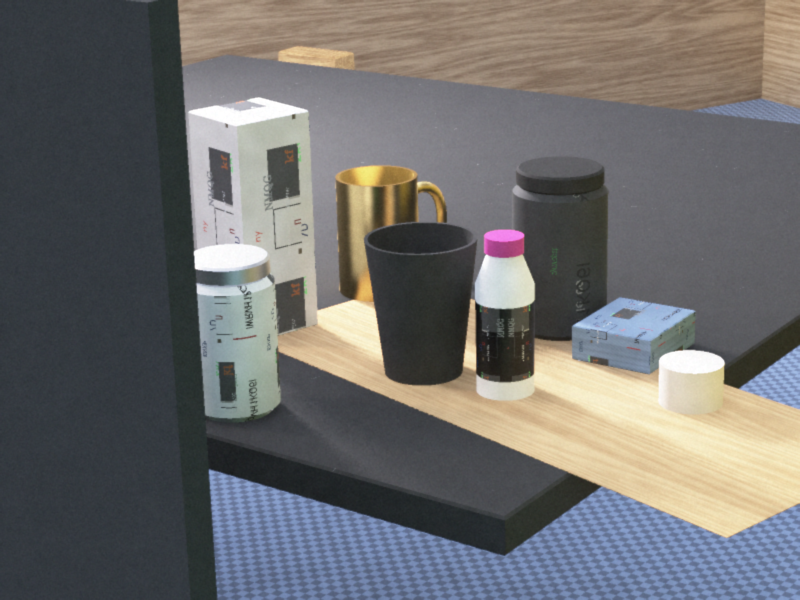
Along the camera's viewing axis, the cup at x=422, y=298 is 1.38 m out.
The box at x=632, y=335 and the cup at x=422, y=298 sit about 0.17 m from each other.
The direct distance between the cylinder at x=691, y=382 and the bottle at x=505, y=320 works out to 0.15 m.
